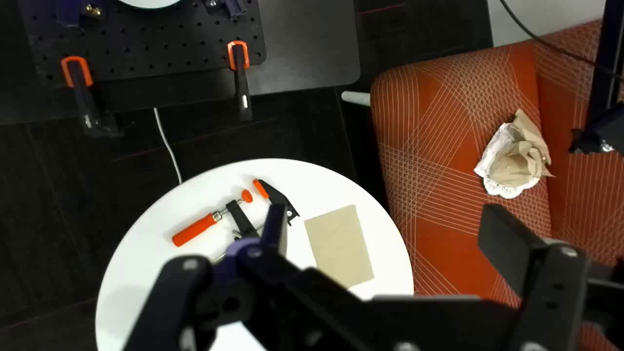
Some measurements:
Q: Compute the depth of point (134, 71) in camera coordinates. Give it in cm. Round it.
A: 50 centimeters
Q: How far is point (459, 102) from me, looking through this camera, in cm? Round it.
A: 100 centimeters
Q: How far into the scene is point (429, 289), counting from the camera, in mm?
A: 1071 millimeters
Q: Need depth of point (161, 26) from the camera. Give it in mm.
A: 497 millimeters
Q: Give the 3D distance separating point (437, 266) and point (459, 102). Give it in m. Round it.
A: 0.48 meters
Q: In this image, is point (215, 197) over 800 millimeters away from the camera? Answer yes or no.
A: no
